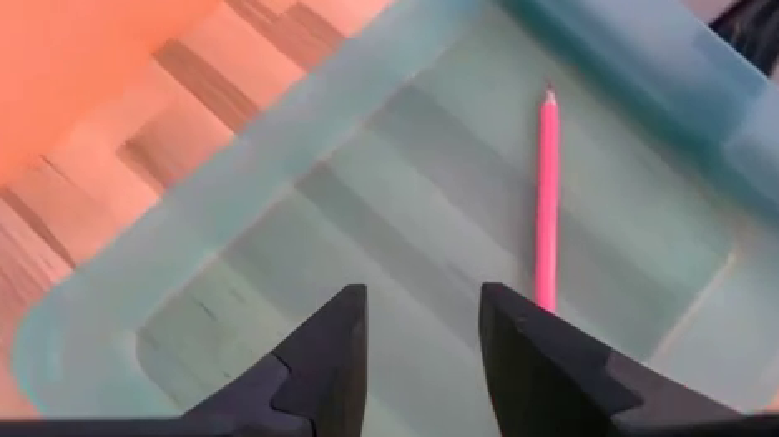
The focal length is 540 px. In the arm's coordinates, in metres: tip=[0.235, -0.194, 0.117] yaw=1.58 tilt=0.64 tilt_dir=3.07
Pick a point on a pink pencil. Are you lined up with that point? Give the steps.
Pink pencil: at (545, 198)
Where the gripper would land, going straight down: (386, 337)
Error right in the picture ≈ 0.075 m
Error up in the picture ≈ 0.063 m
Picture right, in the arm's axes = (cos(yaw), sin(yaw)) = (cos(1.58), sin(1.58)) = (-0.009, 1.000)
Picture up, in the arm's axes = (-sin(yaw), cos(yaw)) = (-1.000, -0.009)
Move = error right * picture right + error up * picture up = 0.075 * (-0.009, 1.000) + 0.063 * (-1.000, -0.009) = (-0.064, 0.074) m
New position = tip + move = (0.235, -0.194) + (-0.064, 0.074) = (0.171, -0.120) m
Distance to move = sqrt((-0.064)^2 + 0.074^2) = 0.098 m
Lined up (within 0.02 m)? 0.098 >= 0.02, so no
